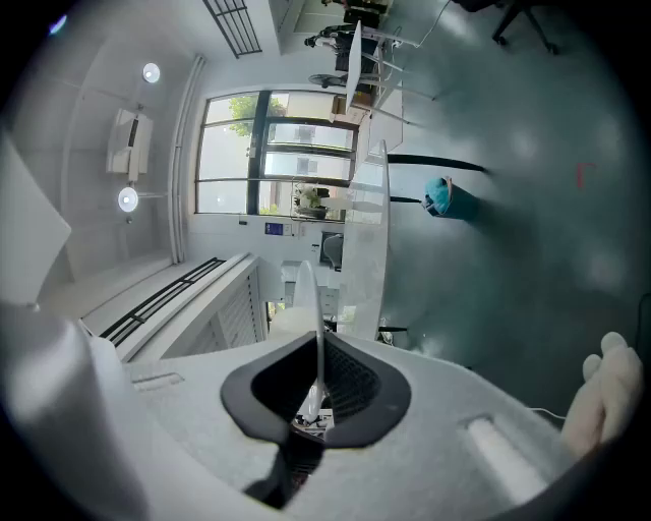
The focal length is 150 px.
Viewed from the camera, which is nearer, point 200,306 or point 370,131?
point 200,306

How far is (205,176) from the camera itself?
348.0cm

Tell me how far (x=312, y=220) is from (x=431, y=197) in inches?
123.20

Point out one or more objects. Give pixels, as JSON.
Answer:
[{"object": "plate", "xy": [302, 289]}]

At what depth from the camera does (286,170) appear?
3622 mm

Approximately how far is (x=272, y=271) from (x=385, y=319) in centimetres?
321.3

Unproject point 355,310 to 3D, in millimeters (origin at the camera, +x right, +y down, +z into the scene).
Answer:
(177, 286, 796)

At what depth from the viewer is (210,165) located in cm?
338.6

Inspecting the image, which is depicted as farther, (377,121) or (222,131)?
(222,131)

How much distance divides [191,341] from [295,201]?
131.10 inches

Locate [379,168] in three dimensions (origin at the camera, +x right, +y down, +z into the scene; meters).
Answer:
(0.242, -0.378, 0.576)

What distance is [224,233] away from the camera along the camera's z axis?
3.750m

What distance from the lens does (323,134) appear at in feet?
11.092

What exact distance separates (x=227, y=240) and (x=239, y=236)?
405 millimetres

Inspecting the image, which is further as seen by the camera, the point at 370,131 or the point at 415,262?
the point at 370,131

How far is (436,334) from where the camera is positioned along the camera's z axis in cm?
95.1

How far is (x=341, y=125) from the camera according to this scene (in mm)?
3247

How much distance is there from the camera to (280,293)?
4325 millimetres
